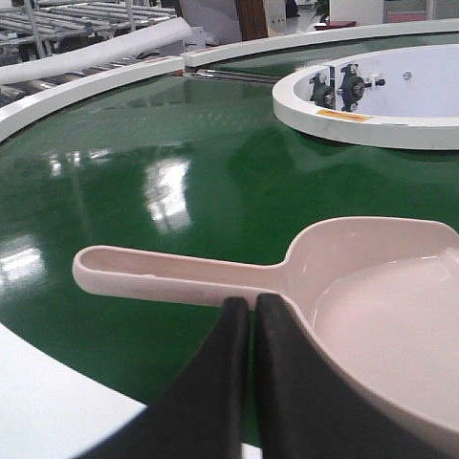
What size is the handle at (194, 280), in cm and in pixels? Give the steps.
Physical span ≈ 11.9 cm
Endpoints: (72, 266), (278, 290)
Span in pixels = √((278 − 72)² + (290 − 266)²) = 207 px
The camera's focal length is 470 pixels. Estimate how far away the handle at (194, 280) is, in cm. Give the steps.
Depth = focal length × physical span / span in pixels = 470 × 11.9 / 207 = 27.0 cm
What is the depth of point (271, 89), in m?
1.064
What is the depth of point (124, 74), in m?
1.256
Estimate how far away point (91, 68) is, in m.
1.729
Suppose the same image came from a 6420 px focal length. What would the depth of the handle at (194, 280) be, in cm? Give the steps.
Depth = focal length × physical span / span in pixels = 6420 × 11.9 / 207 = 369.1 cm
